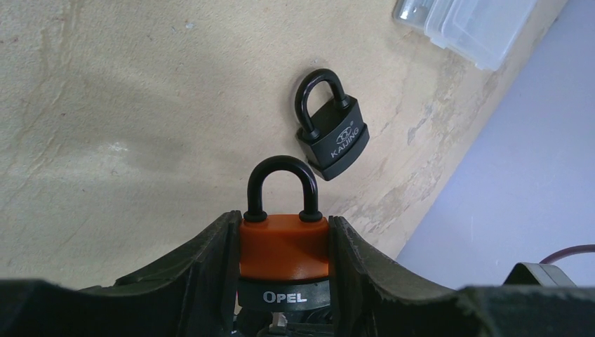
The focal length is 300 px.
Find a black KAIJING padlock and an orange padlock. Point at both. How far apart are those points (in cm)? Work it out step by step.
Black KAIJING padlock: pixel (331, 137), depth ~ 22.2 cm
Orange padlock: pixel (283, 246), depth ~ 12.7 cm
Offset in the image plane ~ 6.4 cm
Depth offset = 22.2 - 12.7 = 9.5 cm
Distance = sqrt(offset in the image plane**2 + depth offset**2) = sqrt(6.4**2 + 9.5**2) = 11.5 cm
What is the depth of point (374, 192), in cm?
40.5
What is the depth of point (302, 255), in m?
0.128
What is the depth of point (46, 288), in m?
0.036
